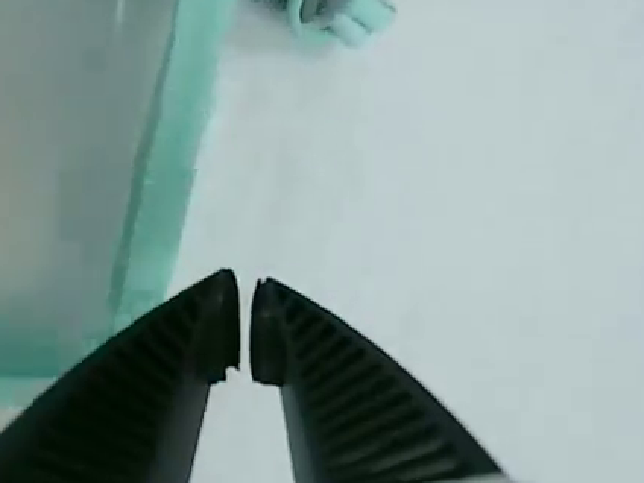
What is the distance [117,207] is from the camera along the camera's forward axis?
0.168m

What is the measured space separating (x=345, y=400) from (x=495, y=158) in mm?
118

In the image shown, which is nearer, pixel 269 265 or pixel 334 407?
pixel 334 407

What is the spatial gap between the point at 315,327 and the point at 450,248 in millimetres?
89

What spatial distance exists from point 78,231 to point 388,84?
0.297 ft

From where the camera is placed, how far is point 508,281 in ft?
0.677

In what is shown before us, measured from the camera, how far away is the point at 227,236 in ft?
0.589

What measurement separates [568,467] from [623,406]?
0.026 metres

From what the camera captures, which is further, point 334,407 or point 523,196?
point 523,196

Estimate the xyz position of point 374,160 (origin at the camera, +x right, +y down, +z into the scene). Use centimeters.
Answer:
(1.4, -2.2, 18.9)

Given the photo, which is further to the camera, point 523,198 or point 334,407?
point 523,198

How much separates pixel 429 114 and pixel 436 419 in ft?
0.370

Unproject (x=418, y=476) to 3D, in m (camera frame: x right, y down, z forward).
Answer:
(0.012, 0.029, 0.088)

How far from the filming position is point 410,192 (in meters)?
0.193

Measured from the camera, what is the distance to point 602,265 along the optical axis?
0.713 feet

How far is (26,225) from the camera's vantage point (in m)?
0.162

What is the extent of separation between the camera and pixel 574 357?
0.714 feet

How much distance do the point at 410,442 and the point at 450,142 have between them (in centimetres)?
11.8

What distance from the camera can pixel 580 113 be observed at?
204 mm

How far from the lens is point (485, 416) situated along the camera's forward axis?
0.691 ft

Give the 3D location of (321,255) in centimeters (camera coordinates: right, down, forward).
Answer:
(0.0, 0.4, 18.7)
